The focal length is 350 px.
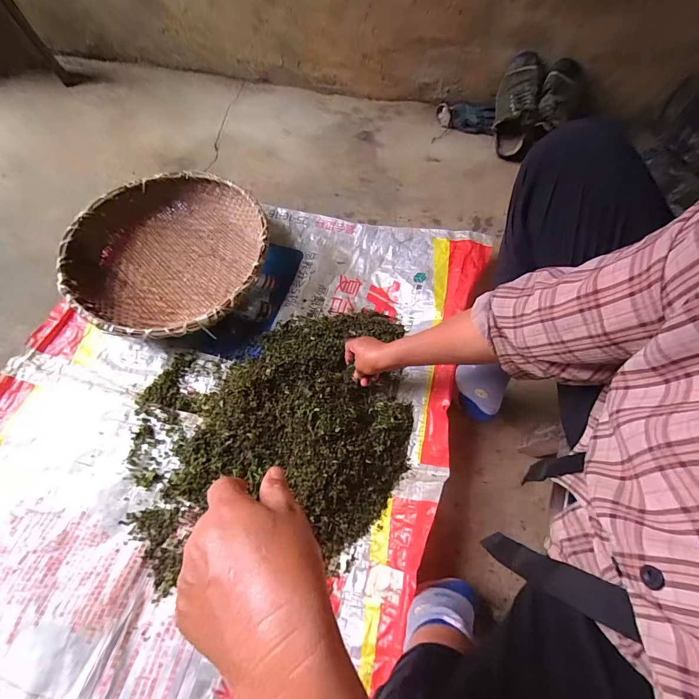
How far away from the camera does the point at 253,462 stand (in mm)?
645

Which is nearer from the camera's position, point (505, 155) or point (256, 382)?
point (256, 382)

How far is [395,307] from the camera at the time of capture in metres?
0.813

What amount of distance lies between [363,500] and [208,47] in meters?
1.377

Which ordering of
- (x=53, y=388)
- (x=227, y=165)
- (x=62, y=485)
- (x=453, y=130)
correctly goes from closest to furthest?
1. (x=62, y=485)
2. (x=53, y=388)
3. (x=227, y=165)
4. (x=453, y=130)

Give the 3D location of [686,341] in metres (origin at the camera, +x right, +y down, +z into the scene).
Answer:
(0.214, -0.005, 0.223)

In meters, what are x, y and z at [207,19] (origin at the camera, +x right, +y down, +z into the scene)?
(-0.415, -0.964, 1.024)

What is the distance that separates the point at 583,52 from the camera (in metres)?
0.949

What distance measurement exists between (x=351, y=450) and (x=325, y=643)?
0.481 meters

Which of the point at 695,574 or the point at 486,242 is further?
the point at 486,242

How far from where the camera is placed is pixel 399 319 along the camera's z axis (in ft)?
2.620

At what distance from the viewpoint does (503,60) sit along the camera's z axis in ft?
3.163

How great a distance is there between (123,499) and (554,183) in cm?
86.2

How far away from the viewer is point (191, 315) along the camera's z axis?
80.4 cm

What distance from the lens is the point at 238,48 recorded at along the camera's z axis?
1081 mm

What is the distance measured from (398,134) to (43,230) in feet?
3.411

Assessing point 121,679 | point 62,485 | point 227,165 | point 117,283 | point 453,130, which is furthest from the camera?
point 453,130

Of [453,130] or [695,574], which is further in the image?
[453,130]

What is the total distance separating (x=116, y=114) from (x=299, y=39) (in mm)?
625

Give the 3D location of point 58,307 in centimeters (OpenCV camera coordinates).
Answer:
(-66.7, -9.6, 80.3)

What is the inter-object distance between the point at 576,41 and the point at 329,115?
27.32 inches

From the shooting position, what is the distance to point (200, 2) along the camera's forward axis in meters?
0.987

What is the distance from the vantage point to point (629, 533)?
0.733 feet
